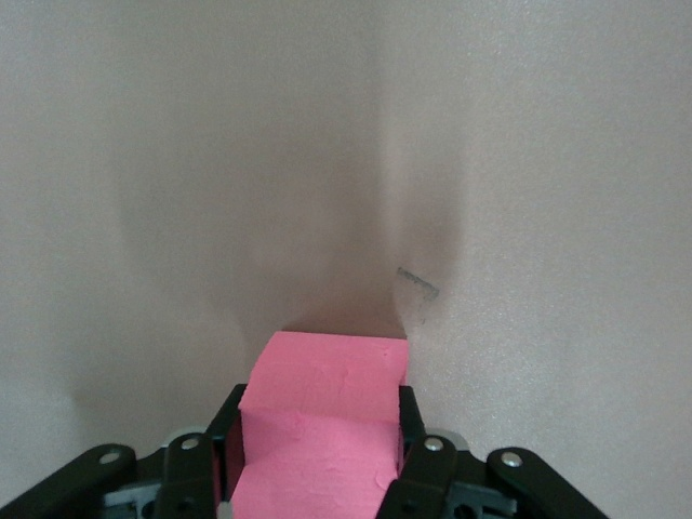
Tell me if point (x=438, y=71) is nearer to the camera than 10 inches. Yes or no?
yes
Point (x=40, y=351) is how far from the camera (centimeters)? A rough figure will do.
21 centimeters
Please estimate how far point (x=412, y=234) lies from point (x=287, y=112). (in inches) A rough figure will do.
3 inches
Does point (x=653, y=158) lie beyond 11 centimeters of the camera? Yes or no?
yes
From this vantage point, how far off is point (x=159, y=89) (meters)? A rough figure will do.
0.17 meters
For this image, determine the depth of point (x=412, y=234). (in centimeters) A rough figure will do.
17 centimeters
